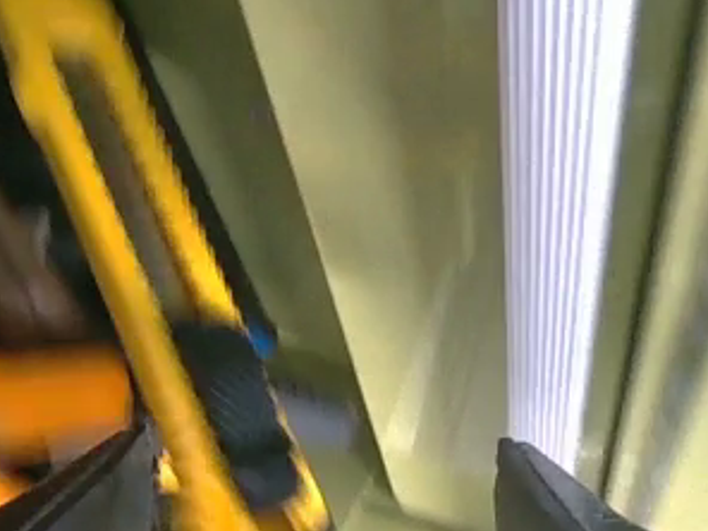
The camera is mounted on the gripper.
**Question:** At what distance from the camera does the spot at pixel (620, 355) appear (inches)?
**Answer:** 5.3 inches

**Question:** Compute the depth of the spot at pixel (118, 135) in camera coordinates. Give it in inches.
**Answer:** 6.3 inches

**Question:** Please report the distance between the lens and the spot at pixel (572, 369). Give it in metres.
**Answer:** 0.139 metres

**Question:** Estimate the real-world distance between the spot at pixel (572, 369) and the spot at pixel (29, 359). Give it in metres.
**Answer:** 0.086 metres

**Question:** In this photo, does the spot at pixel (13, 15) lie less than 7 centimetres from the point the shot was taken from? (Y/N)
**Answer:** N

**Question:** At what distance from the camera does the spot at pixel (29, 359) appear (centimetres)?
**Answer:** 15.1 centimetres

